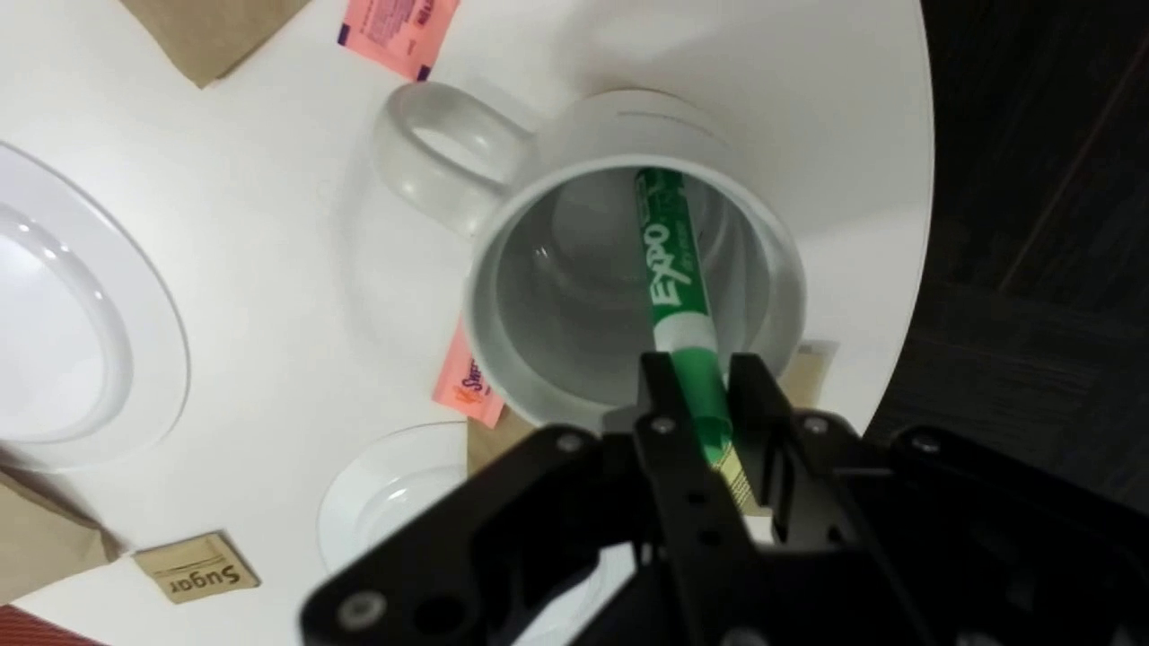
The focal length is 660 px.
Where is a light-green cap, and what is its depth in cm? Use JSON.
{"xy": [702, 382], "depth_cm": 16.3}
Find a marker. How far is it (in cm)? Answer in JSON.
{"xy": [679, 287], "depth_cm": 18.7}
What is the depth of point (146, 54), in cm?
25.0
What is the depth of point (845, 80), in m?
0.24
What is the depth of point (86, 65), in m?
0.25
